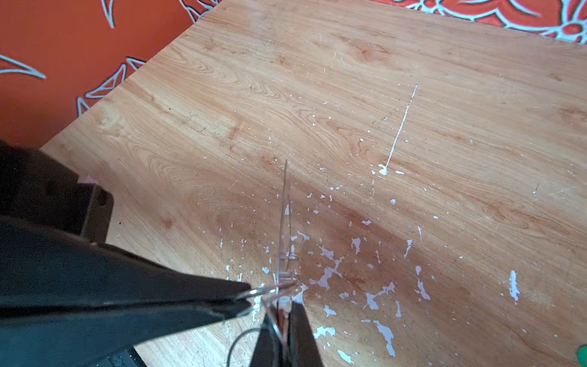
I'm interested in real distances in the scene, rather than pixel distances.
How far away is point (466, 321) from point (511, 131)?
255 mm

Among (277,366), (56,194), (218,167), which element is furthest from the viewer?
(218,167)

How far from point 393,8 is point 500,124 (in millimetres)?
328

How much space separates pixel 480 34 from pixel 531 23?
93mm

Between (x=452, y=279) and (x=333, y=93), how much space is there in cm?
30.7

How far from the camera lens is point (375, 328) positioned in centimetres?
26.1

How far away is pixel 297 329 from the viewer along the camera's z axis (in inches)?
3.10

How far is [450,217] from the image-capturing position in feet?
1.000

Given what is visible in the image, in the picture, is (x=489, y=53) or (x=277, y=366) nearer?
(x=277, y=366)

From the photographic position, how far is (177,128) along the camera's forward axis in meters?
0.438

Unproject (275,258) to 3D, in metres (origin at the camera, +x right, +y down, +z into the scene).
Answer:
(-0.023, 0.087, 0.308)

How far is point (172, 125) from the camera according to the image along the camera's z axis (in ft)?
1.450

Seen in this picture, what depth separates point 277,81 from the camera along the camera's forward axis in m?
0.462

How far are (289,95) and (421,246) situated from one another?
0.306 meters

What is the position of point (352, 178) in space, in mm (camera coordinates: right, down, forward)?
(81, -7, 346)

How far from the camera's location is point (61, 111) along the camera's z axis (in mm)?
501

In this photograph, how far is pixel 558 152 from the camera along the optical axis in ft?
1.074

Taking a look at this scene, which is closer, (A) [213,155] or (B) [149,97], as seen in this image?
(A) [213,155]

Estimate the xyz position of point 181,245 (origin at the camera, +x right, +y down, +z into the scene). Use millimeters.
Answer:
(-154, 79, 331)

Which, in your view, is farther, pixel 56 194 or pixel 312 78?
pixel 312 78

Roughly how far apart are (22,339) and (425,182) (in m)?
0.365

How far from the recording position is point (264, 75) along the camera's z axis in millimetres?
475

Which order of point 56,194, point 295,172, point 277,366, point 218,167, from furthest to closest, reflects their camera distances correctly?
point 218,167 → point 295,172 → point 56,194 → point 277,366
